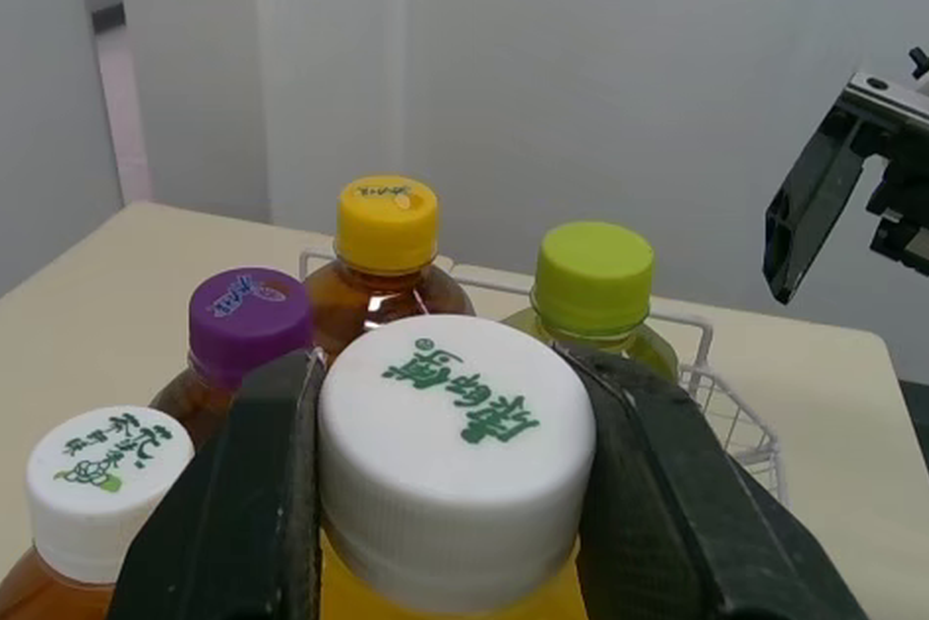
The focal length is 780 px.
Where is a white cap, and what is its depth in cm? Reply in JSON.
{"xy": [457, 426], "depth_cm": 8.2}
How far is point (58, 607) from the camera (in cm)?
15.0
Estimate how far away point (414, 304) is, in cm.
24.4
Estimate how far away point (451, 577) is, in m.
0.079
